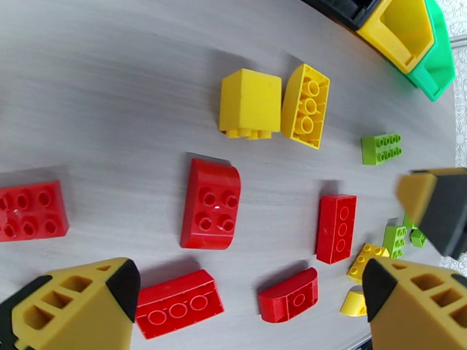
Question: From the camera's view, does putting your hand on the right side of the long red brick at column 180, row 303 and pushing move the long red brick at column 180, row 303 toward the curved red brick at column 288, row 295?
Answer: no

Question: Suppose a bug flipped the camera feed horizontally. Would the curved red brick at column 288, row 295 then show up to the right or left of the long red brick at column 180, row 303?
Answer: left

